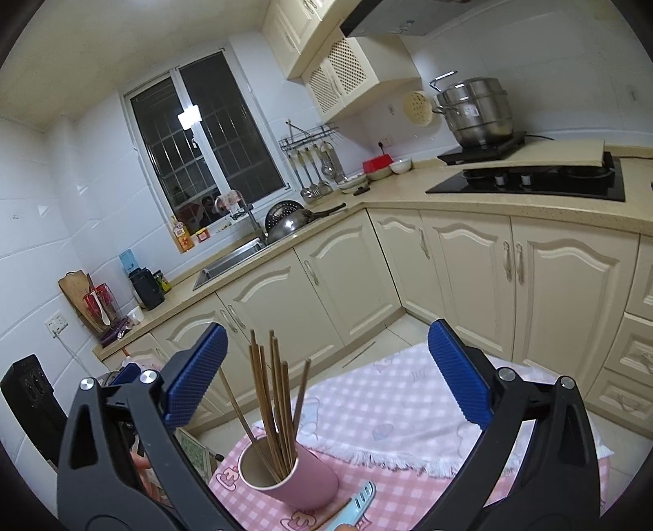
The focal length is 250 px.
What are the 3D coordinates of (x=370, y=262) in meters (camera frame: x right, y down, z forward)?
(0.229, 0.063, 1.372)

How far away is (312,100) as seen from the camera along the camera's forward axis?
5.366 feet

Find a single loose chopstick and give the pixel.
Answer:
(333, 513)

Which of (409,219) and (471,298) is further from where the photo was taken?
(409,219)

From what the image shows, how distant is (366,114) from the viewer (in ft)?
5.550

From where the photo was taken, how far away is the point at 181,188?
4.931 ft

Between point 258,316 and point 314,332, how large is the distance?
0.327 metres

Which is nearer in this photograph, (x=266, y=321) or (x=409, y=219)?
(x=409, y=219)

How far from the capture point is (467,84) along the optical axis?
636mm

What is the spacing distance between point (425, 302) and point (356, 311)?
389 mm

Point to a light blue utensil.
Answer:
(353, 509)

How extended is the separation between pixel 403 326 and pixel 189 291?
124.5 centimetres

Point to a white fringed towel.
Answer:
(400,413)

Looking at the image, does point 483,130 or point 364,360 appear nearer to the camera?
point 483,130

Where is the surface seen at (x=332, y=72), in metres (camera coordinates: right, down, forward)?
(0.023, -1.079, 1.242)

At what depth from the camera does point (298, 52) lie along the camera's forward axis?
1199 millimetres

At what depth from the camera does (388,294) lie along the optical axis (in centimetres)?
146.4

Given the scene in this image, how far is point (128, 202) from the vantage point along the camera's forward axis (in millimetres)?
1268

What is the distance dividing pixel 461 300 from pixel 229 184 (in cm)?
158.9

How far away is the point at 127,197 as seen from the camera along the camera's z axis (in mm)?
1259
